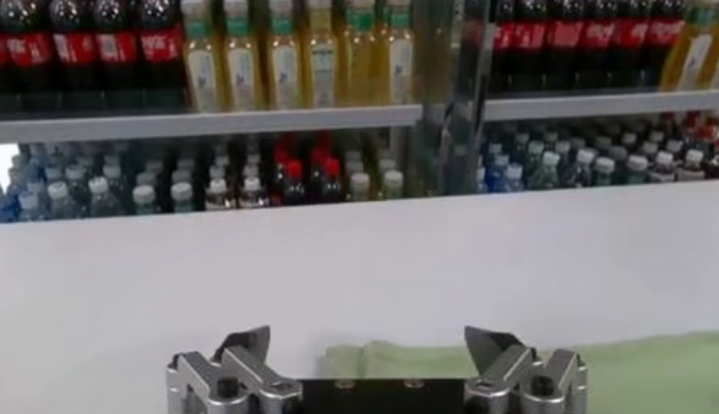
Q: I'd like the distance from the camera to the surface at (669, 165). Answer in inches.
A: Approx. 42.0 inches
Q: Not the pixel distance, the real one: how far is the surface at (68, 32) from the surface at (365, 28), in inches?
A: Approx. 19.6 inches
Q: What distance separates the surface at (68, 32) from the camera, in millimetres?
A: Approx. 766 millimetres
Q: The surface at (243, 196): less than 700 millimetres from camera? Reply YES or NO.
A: NO
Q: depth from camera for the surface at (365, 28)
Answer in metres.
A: Approx. 0.865 metres
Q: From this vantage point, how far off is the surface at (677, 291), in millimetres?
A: Approx. 311 millimetres
